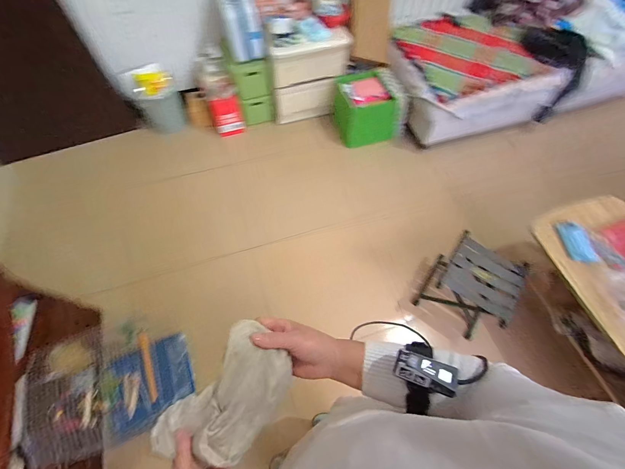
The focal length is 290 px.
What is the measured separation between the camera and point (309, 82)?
65.63 inches

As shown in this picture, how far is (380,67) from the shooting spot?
166.1 centimetres

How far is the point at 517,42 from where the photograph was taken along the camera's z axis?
1.406 meters

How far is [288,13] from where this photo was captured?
63.98 inches

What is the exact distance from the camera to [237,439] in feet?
1.173

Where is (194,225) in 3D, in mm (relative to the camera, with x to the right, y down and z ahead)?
(-718, -57, 1766)

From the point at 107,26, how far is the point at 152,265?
124.0cm

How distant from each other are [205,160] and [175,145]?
21.1 centimetres

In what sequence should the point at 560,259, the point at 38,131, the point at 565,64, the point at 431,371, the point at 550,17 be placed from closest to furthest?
the point at 431,371, the point at 560,259, the point at 565,64, the point at 550,17, the point at 38,131

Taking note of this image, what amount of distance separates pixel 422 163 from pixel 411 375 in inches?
68.86

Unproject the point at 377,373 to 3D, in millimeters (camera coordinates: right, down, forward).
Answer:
(85, 182, 379)

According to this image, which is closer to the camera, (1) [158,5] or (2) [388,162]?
(1) [158,5]

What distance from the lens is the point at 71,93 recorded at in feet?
5.398

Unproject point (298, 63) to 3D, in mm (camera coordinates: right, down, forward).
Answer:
(-78, -957, 1621)

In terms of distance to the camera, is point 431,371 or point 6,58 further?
point 6,58

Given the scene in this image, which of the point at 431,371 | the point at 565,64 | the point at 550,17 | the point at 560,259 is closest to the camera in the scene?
the point at 431,371

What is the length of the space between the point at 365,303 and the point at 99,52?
1.904 metres

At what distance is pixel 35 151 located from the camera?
1.705m

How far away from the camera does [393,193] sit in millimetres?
2038

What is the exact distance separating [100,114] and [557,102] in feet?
9.238

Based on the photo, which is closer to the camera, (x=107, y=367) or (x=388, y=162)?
(x=107, y=367)

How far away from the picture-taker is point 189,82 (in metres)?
1.768

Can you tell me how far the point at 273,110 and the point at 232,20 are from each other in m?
0.480
